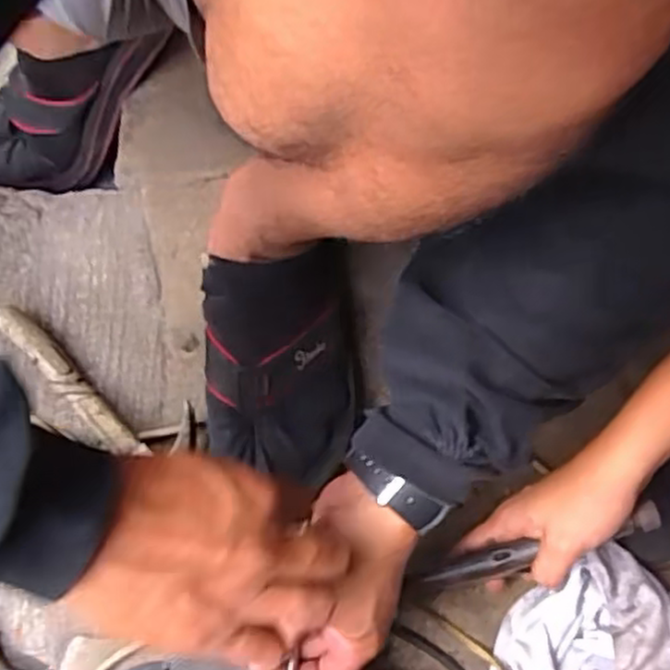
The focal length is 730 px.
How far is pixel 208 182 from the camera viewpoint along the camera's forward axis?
25.19 inches

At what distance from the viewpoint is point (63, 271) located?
61.4 cm

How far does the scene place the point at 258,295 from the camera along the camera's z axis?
54.0 centimetres

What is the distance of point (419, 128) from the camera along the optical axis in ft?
0.757

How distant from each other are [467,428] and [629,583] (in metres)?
0.260

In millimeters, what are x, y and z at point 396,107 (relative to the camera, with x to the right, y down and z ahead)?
(18, -61, 234)

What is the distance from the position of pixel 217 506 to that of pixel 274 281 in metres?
0.271

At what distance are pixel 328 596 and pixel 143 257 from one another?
1.205ft

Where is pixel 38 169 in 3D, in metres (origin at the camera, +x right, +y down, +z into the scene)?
(-0.264, -0.135, 0.695)

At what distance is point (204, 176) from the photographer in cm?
64.2

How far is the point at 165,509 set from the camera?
0.287m

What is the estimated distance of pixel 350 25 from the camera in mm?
226

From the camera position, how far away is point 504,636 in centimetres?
52.2

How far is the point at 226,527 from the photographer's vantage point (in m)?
0.297

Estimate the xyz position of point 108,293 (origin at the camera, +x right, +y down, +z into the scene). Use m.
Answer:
(-0.180, -0.025, 0.600)
